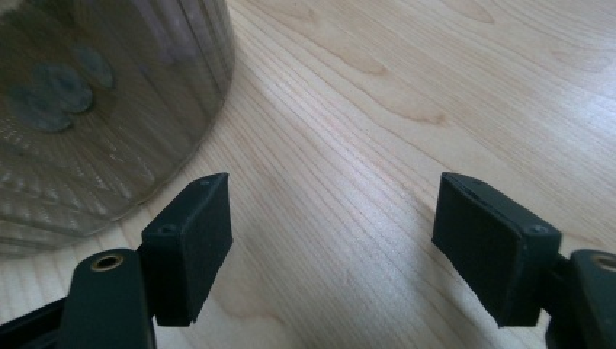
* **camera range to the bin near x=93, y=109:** 9.4 cm
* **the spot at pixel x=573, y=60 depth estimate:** 13.3 cm
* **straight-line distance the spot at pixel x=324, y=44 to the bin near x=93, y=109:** 10.0 cm
